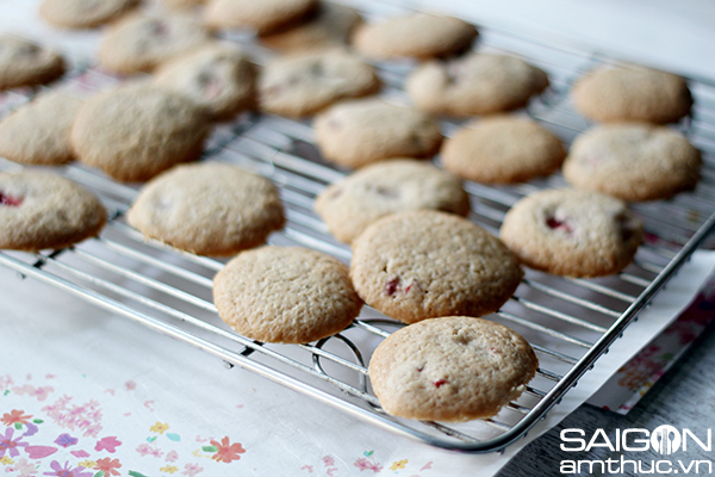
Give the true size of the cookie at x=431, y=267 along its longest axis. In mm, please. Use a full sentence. Along its longest axis, the cookie at x=431, y=267 measures 58 millimeters.
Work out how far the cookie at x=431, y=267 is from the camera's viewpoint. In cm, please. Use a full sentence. The distance between the lens and the cookie at x=431, y=267 is 35.6 centimeters.
